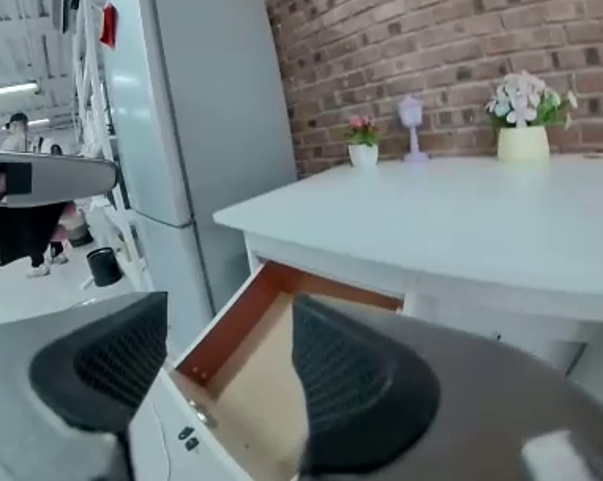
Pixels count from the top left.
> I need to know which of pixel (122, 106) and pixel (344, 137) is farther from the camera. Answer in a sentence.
Between pixel (122, 106) and pixel (344, 137), the one lying at greater depth is pixel (344, 137).
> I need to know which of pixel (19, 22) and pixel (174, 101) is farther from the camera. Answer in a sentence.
Between pixel (19, 22) and pixel (174, 101), the one lying at greater depth is pixel (19, 22).
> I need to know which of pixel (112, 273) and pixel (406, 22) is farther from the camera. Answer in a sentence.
Between pixel (112, 273) and pixel (406, 22), the one lying at greater depth is pixel (112, 273).
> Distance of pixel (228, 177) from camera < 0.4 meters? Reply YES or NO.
NO
